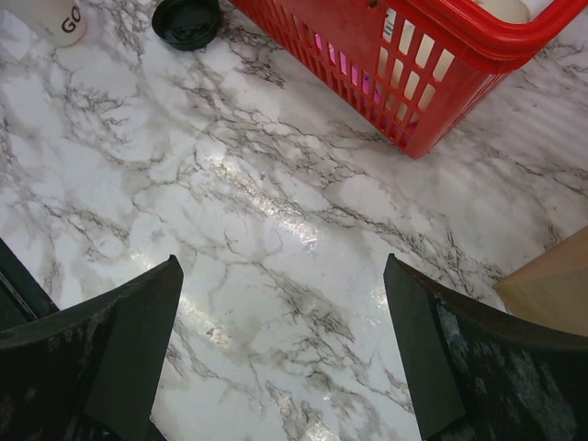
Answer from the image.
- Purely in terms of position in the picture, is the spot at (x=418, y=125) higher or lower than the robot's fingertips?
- higher
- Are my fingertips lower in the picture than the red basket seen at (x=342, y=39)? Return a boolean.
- true
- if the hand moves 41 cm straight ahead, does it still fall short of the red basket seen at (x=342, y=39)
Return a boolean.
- false
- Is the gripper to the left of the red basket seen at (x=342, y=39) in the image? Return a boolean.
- true
